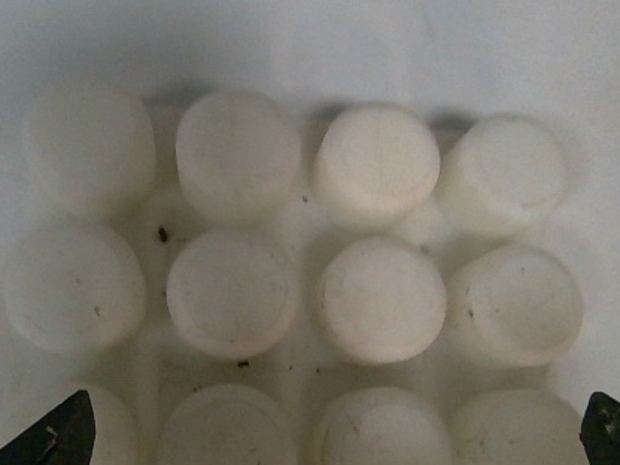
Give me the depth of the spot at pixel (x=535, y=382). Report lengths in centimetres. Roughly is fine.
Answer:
Its depth is about 15 cm.
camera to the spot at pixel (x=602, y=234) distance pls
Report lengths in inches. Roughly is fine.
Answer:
7 in from the camera.
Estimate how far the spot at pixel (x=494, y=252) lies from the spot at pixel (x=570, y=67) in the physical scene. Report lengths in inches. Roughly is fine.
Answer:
~3 in
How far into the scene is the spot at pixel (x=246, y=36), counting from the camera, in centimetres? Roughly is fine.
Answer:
Its depth is about 17 cm.
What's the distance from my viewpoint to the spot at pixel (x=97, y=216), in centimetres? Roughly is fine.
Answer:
About 13 cm from the camera.
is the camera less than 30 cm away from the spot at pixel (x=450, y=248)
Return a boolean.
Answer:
True
